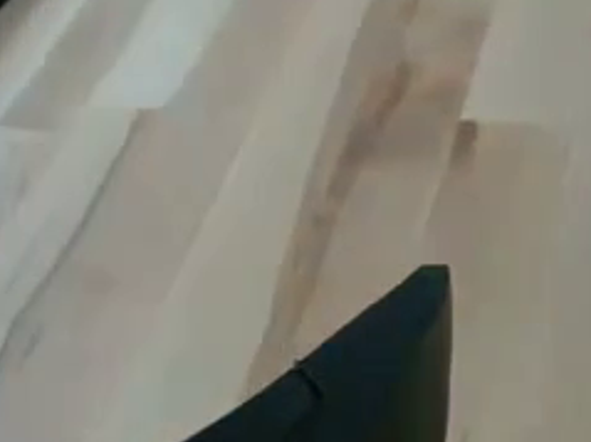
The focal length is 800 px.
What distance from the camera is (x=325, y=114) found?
0.325 meters

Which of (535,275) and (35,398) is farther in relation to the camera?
(35,398)

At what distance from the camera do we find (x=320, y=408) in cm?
7.0

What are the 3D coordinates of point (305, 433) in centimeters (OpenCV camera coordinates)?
(0.1, 1.7, 6.6)

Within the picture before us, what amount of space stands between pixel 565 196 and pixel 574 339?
5.3 centimetres

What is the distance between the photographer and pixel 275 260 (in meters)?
0.295

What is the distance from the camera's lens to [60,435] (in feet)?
0.948

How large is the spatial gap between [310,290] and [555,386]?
91 mm

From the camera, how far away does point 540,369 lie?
9.14 inches

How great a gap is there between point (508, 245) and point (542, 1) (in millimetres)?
119

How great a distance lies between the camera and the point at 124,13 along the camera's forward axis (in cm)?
41.7

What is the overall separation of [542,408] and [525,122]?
109 mm

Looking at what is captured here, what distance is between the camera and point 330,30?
0.353 metres

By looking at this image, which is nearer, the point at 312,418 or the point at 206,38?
the point at 312,418

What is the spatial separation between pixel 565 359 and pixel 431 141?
0.333 ft

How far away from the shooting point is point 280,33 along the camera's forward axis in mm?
365

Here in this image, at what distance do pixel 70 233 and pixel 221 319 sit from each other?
86 mm

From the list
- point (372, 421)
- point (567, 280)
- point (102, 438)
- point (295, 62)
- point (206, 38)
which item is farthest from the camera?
point (206, 38)

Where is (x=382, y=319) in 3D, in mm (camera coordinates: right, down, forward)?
(10, 11, 90)

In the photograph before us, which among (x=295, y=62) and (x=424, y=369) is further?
(x=295, y=62)

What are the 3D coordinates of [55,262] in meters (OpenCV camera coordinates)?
(-0.088, 0.015, 0.335)

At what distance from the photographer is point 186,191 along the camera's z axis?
1.086 feet

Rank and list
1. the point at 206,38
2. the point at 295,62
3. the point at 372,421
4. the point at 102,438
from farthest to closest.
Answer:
the point at 206,38, the point at 295,62, the point at 102,438, the point at 372,421
